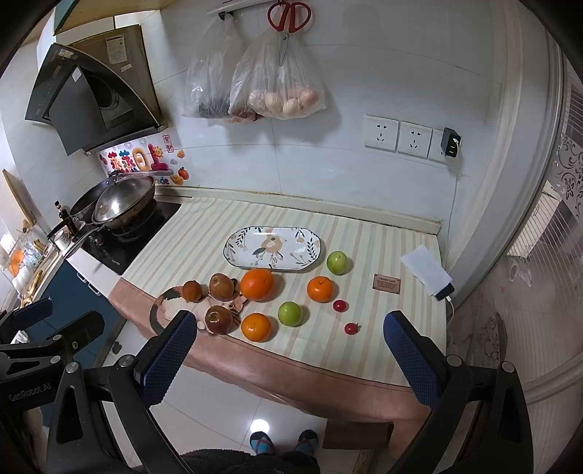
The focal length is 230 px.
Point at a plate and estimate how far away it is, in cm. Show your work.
Position in the image: (254, 247)
Endpoints: (224, 246), (320, 250)
Apparent span = sqrt((320 - 224)**2 + (250 - 246)**2) = 96 px
Real span ~ 28.0 cm
Distance = focal length * real span / apparent span = 230 * 28.0 / 96 = 67.1 cm
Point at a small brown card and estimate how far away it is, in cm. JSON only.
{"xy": [385, 283], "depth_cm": 54.2}
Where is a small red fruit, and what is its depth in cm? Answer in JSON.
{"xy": [351, 328], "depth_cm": 45.6}
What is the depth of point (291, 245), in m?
0.66
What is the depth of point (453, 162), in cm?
46.2
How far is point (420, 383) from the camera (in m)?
0.07
